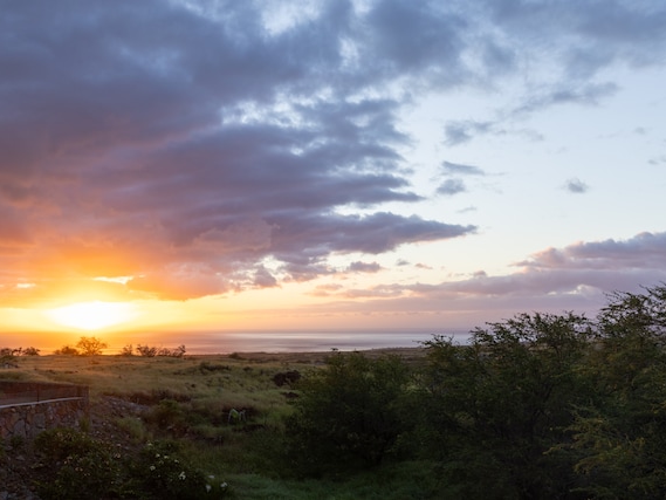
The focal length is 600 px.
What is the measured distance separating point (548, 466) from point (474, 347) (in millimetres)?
5108

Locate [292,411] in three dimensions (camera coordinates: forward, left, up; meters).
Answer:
(37.66, 2.59, -10.19)

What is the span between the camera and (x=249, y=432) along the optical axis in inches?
1289

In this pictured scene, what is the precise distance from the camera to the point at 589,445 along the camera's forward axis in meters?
18.6

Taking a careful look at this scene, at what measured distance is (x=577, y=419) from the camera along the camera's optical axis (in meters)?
19.3

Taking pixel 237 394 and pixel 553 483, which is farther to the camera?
pixel 237 394

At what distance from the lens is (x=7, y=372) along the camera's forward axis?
113 feet

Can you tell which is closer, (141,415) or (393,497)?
(393,497)

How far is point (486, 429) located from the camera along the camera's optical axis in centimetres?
2148

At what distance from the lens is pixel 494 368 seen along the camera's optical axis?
2212 centimetres

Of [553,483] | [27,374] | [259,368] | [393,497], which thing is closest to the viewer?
[553,483]

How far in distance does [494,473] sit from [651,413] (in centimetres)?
541

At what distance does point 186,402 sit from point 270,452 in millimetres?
9495

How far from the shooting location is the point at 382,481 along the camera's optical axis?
86.4 ft

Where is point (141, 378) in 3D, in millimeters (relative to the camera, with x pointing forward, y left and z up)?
(44566, 14412, -9681)

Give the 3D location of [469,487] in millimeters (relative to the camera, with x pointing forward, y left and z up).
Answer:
(20629, -4683, -8144)

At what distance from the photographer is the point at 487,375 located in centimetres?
2231

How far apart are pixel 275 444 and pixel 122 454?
8.89m

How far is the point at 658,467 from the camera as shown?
1524 centimetres

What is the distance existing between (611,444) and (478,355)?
24.8 feet

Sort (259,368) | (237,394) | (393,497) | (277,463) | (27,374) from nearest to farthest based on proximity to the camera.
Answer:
(393,497) < (277,463) < (27,374) < (237,394) < (259,368)

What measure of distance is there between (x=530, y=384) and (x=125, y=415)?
19.9 m

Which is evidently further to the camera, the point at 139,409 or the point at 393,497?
the point at 139,409
